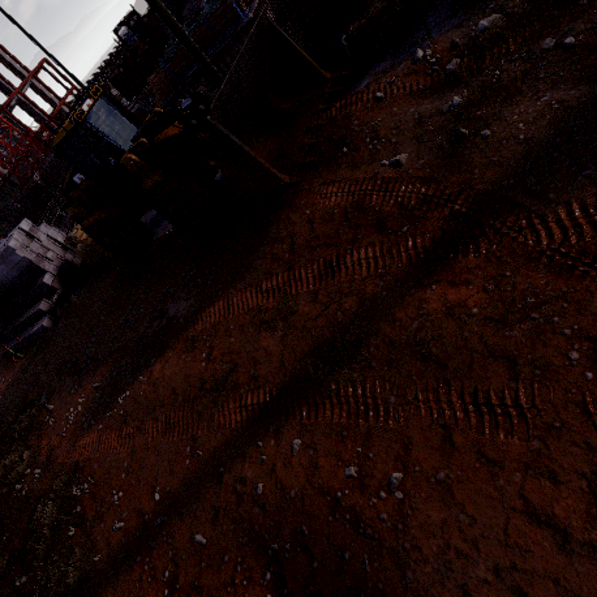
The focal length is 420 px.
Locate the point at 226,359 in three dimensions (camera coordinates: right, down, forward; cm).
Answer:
(-149, 127, 833)

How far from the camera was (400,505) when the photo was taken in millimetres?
4717

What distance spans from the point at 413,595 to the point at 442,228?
5.07 metres

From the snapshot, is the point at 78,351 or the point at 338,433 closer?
the point at 338,433

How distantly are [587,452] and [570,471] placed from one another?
0.24 m

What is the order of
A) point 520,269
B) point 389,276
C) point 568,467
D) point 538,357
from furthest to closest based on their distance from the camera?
point 389,276
point 520,269
point 538,357
point 568,467

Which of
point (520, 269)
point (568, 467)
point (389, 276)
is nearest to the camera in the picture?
point (568, 467)

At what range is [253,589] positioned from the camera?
5295 millimetres

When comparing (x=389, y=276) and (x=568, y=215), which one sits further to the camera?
(x=389, y=276)

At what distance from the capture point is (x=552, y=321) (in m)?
4.97

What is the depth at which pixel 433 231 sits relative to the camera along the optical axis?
6954 millimetres

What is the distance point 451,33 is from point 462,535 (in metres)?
10.1

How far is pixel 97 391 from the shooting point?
1137cm

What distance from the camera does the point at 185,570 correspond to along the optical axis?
612cm

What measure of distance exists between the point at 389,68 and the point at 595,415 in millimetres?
9551

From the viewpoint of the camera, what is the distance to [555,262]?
5.38m

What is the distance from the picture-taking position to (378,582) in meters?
4.46

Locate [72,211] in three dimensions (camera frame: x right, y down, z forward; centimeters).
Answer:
(-802, -299, 1458)

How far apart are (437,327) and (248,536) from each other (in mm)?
4053

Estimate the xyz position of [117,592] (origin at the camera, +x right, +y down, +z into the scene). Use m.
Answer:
(-3.14, 5.12, 6.57)

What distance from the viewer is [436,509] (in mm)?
4505

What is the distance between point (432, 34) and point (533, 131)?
17.0ft
